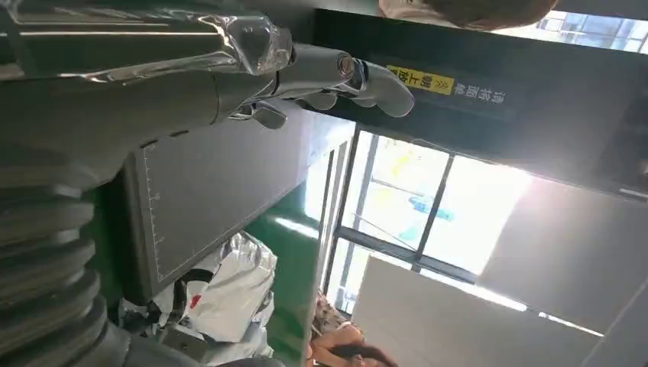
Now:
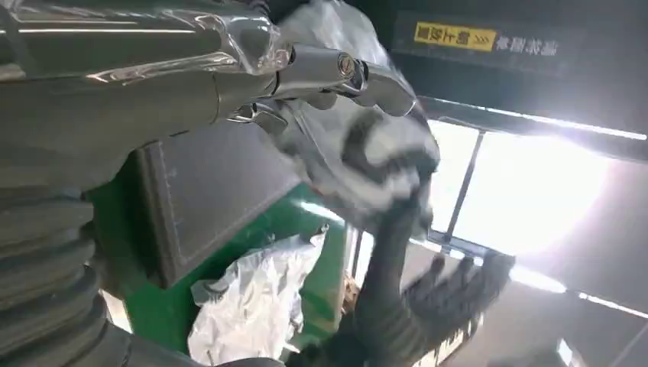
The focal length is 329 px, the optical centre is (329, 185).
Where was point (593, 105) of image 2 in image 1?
[534, 147]
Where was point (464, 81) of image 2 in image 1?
[427, 119]
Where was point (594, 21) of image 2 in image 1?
[534, 78]
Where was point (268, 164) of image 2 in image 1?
[245, 187]
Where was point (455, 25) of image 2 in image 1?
[418, 70]
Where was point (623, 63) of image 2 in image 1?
[557, 115]
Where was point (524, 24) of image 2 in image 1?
[478, 75]
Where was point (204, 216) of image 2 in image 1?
[182, 236]
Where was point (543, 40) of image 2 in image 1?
[493, 90]
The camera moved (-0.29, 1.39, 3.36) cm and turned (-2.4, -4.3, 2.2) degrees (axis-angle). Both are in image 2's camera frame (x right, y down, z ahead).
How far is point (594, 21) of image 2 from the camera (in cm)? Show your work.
In image 1: (534, 78)
Lens distortion: small
Corrected for the turn = (534, 78) rotated by (2.4, 4.3, -2.2) degrees = (569, 48)
Shift in y = 48 - 21 = 27 px
Pixels from centre = 48 - 185 = -137 px
Depth = (focal length * move down - pixels from centre * move ahead) / shift = (329 * 1.39 - (-137) * 3.36) / 27 = (457.31 - (-460.32)) / 27 = 917.63 / 27 = 34.0 cm
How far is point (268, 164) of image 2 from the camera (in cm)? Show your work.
In image 1: (245, 187)
Lens distortion: small
Corrected for the turn = (245, 187) rotated by (2.4, 4.3, -2.2) degrees = (271, 176)
Shift in y = 176 - 164 = 12 px
Pixels from centre = 176 - 185 = -9 px
Depth = (focal length * move down - pixels from centre * move ahead) / shift = (329 * 1.39 - (-9) * 3.36) / 12 = (457.31 - (-30.24)) / 12 = 487.55 / 12 = 40.6 cm
